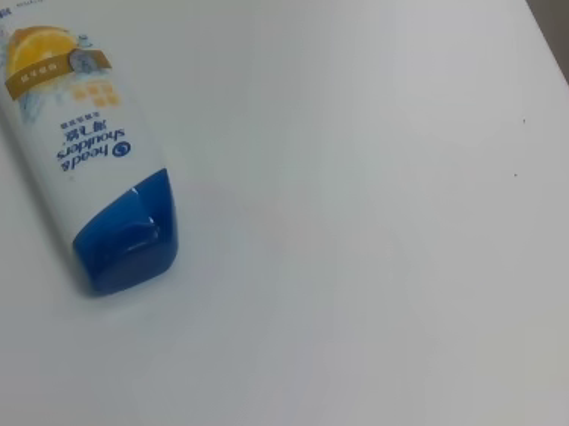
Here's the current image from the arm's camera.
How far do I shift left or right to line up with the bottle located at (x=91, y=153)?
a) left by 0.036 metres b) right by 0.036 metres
a
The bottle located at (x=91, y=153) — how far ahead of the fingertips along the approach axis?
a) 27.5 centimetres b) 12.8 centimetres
a
